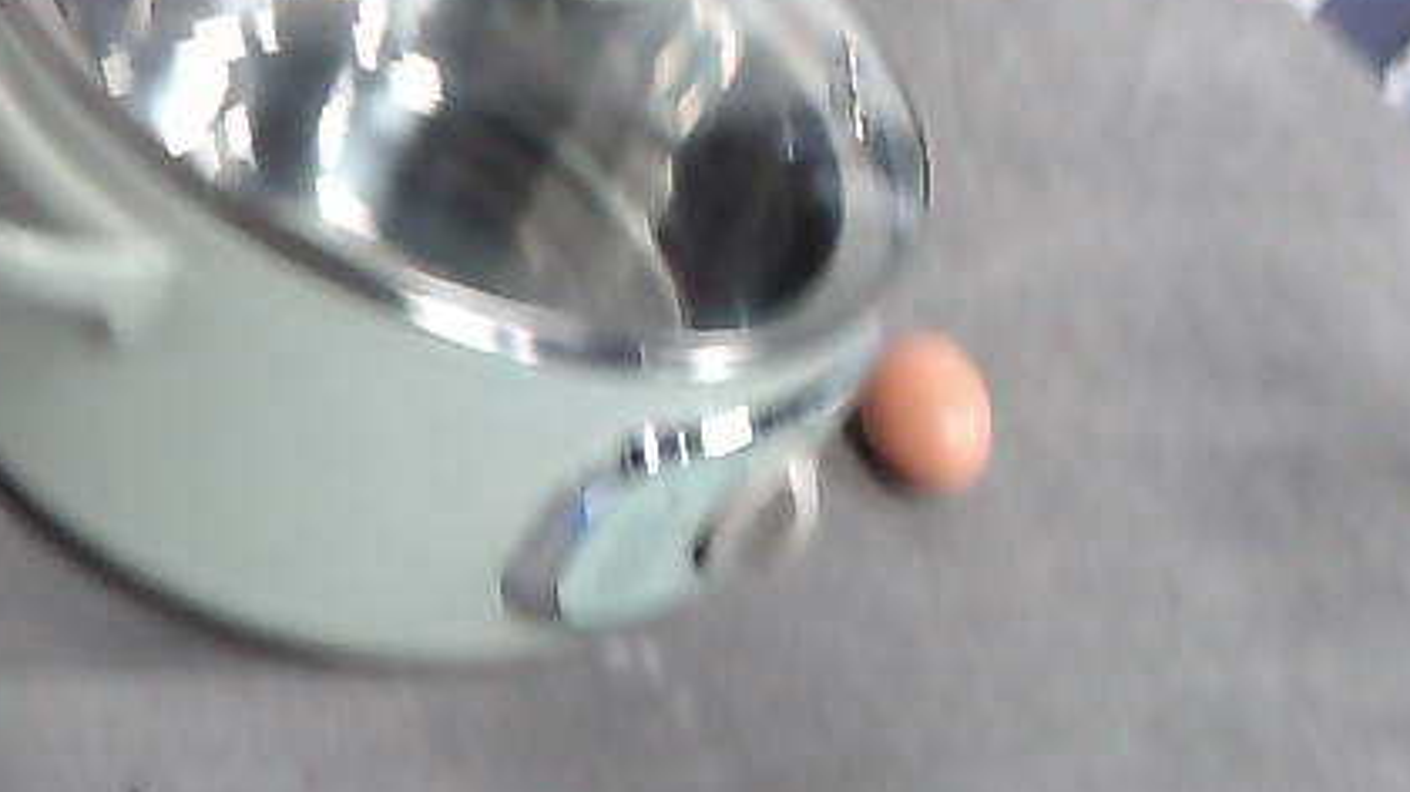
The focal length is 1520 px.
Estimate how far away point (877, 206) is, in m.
0.39
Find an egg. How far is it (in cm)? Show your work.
Position in the image: (928, 407)
Edge pixels: (926, 333), (926, 491)
Span in pixels = 491 - 333 = 158 px
Actual span: about 5.9 cm
Distance = focal length * actual span / span in pixels = 1520 * 5.9 / 158 = 56.8 cm
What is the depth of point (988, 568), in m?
0.54
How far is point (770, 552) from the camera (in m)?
0.38
